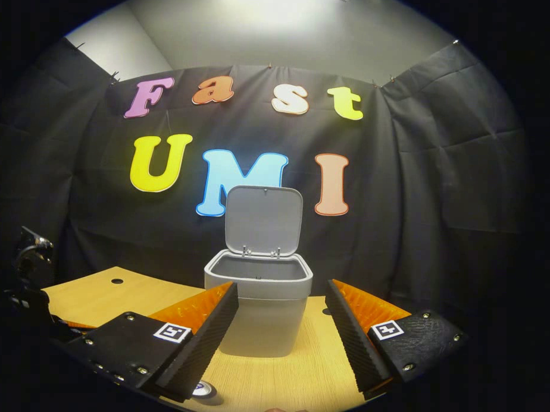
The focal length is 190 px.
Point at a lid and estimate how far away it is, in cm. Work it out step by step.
Position in the image: (265, 207)
Endpoints: (225, 218), (300, 223)
Span in pixels = √((300 − 225)² + (223 − 218)²) = 75 px
Physical span ≈ 19.2 cm
Depth = focal length × physical span ÷ span in pixels = 190 × 19.2 ÷ 75 = 48.6 cm
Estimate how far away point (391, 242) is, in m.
0.770
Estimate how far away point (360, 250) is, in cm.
77.7
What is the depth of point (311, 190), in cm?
76.4
